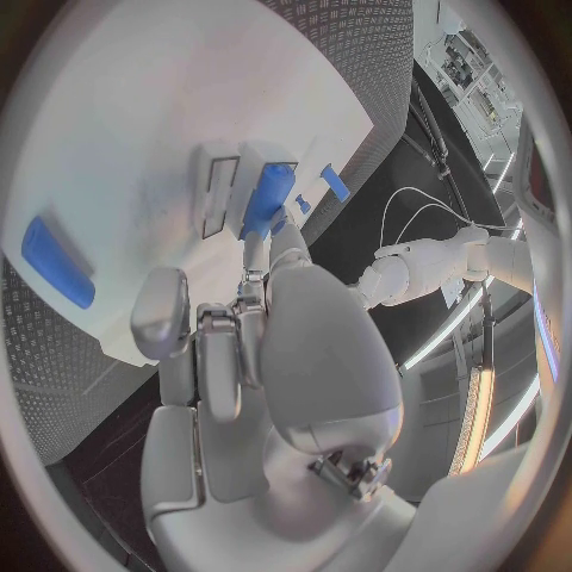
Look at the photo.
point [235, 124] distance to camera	7 cm
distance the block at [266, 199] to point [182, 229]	6 cm
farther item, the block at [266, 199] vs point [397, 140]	Point [397, 140]
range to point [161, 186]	7 cm
